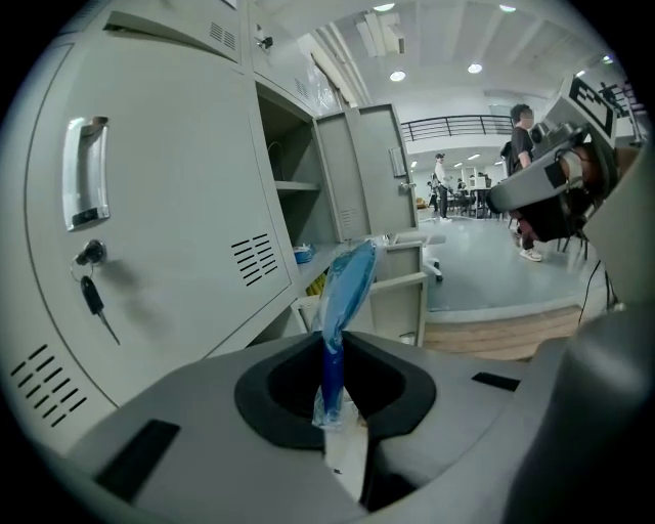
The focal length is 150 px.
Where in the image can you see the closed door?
[94, 296]

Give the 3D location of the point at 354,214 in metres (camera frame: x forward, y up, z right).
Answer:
(0.487, 0.149, 0.086)

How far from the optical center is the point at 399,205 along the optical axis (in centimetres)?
44.5

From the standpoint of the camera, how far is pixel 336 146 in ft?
1.38

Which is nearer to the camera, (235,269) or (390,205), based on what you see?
(235,269)

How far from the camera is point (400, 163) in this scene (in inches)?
15.76

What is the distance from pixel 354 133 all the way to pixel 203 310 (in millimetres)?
557

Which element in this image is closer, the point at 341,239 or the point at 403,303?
the point at 403,303

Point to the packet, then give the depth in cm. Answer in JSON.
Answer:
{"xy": [346, 291], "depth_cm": 10.3}

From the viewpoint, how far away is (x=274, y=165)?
1.820 ft

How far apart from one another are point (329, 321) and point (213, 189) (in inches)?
7.81

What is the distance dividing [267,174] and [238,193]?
0.07 m

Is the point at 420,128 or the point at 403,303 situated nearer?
the point at 403,303

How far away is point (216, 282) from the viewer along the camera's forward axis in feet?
0.52

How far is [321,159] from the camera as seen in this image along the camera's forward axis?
0.43 meters

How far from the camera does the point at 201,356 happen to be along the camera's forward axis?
0.415ft

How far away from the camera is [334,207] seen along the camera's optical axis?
47.9 cm

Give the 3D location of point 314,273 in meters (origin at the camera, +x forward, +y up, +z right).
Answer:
(0.355, -0.032, -0.031)

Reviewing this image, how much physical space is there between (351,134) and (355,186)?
0.17 m

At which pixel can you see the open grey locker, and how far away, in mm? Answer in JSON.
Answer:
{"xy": [291, 221], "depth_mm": 627}
